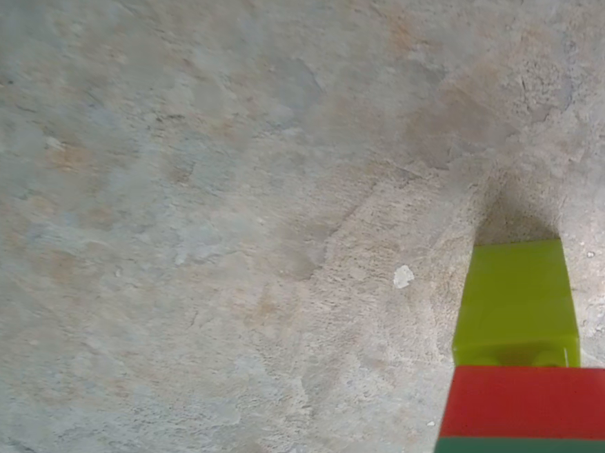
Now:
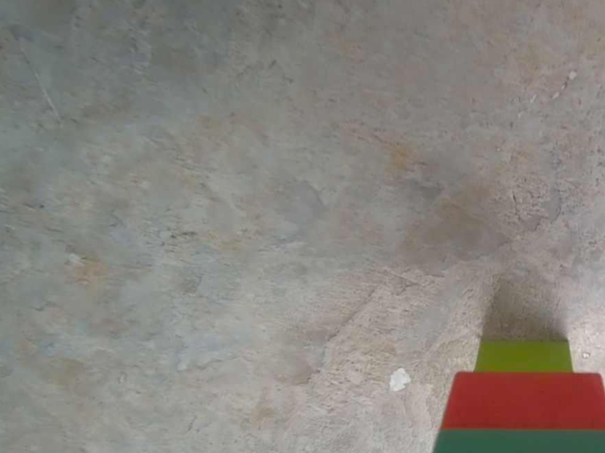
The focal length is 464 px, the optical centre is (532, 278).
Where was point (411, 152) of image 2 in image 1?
[413, 29]
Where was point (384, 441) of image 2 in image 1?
[389, 338]
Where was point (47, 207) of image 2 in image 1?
[17, 83]
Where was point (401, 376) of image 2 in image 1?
[405, 273]
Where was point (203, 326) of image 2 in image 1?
[199, 218]
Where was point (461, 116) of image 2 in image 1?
out of view
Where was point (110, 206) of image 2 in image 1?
[86, 83]
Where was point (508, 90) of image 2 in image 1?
out of view
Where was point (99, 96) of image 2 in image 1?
out of view
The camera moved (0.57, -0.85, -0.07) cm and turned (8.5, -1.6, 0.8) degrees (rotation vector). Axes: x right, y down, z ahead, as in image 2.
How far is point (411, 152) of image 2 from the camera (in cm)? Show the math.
Match in image 1: (413, 29)
Lens distortion: small, but non-square pixels can throw off triangulation
Depth by eye ≈ 12.8 cm
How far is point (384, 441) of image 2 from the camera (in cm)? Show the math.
Match in image 1: (389, 338)
Lens distortion: small, but non-square pixels can throw off triangulation
Depth by eye ≈ 16.1 cm
